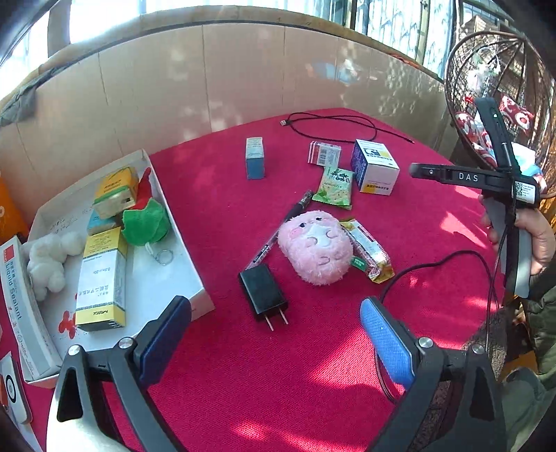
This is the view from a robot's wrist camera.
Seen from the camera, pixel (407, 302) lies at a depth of 18.0 cm.
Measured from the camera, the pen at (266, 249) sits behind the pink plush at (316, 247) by 3.8 cm.
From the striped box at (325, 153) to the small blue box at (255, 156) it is 10.9 cm.
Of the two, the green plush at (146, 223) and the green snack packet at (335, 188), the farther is the green snack packet.
